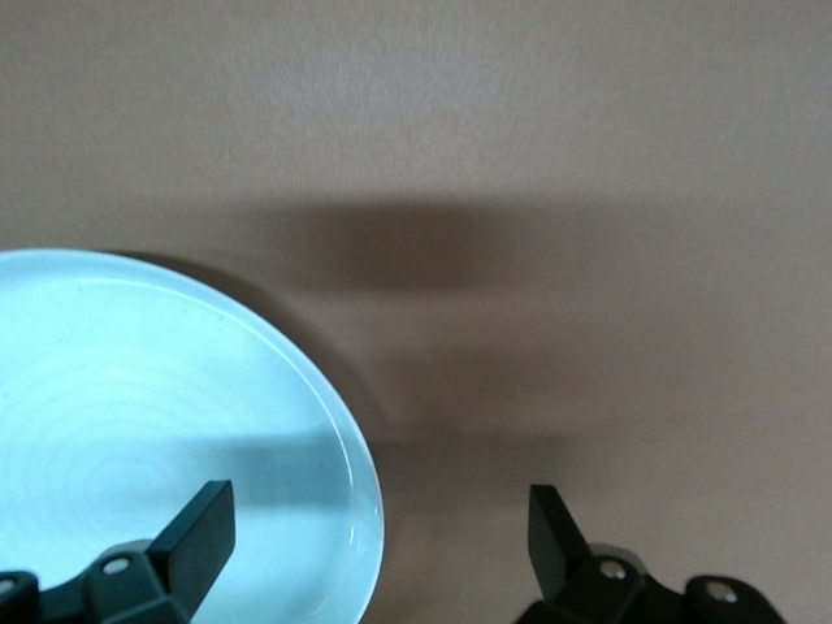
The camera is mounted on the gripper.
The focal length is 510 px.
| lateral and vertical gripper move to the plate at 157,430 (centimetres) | left by 8.1, up by 1.7 |
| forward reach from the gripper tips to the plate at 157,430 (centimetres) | 1.5 |
